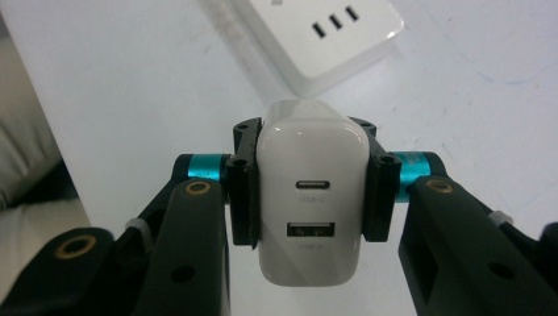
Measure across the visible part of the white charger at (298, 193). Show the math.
Physical size: about 3.2 cm
Opposite edges: (261, 193), (363, 193)
Size in the image = 363 - 261 = 102 px
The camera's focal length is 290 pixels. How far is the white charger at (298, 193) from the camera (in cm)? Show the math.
Distance from the camera = focal length * physical size / size in the image = 290 * 3.2 / 102 = 9.1 cm
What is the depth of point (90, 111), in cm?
20.3
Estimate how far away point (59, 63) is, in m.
0.21
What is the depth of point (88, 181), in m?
0.19
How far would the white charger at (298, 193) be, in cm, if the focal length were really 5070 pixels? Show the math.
Distance from the camera = focal length * physical size / size in the image = 5070 * 3.2 / 102 = 159.1 cm
